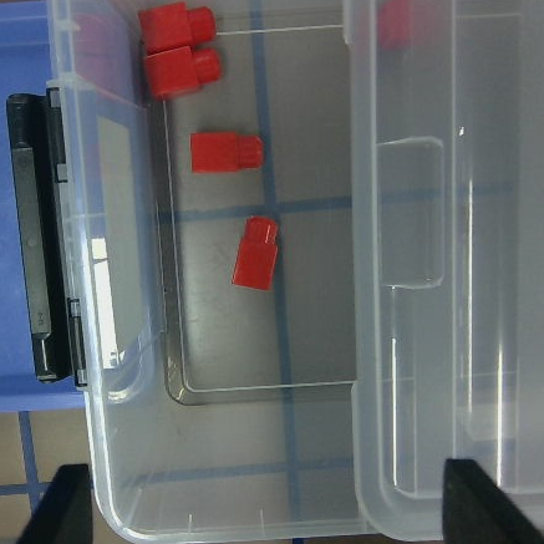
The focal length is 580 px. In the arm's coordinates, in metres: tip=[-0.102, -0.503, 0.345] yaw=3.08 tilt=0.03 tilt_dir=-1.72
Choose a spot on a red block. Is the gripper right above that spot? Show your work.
Red block: pixel (258, 250)
Where the gripper would land: (235, 297)
Gap right in the image ≈ 0.018 m
Gap up in the image ≈ 0.042 m
Image right, in the arm's axes = (cos(yaw), sin(yaw)) = (cos(3.08), sin(3.08)) = (-0.998, 0.062)
Image up, in the arm's axes = (-sin(yaw), cos(yaw)) = (-0.062, -0.998)
Move = gap right × image right + gap up × image up = 0.018 × (-0.998, 0.062) + 0.042 × (-0.062, -0.998) = (-0.021, -0.041) m
New position = tip + move = (-0.102, -0.503) + (-0.021, -0.041) = (-0.123, -0.544) m
Distance to move = √((-0.021)² + (-0.041)²) = 0.046 m
Lined up (within 0.02 m)? 0.046 ≥ 0.02, so no
